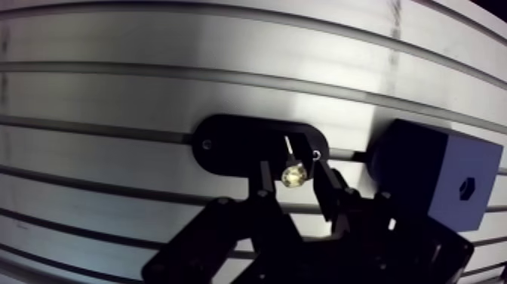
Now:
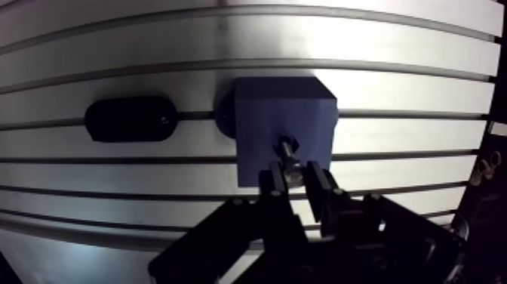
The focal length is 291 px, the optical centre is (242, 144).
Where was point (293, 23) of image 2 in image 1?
[444, 74]
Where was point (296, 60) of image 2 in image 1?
[439, 111]
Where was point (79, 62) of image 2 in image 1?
[207, 52]
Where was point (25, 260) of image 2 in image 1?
out of view
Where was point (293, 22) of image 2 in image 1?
[445, 72]
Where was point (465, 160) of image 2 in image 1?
out of view
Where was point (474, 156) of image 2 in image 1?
out of view
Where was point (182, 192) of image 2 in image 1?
hidden
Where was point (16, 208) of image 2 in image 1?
[15, 244]
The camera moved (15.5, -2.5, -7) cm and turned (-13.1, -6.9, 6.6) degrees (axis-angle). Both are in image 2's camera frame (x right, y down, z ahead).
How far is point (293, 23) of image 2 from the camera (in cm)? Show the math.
Same point in image 1: (444, 74)
Lens distortion: too large to triangulate
Depth by eye ≈ 24.0 cm
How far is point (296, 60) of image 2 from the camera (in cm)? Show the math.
Same point in image 1: (439, 111)
Lens distortion: too large to triangulate
Depth by eye ≈ 26.0 cm
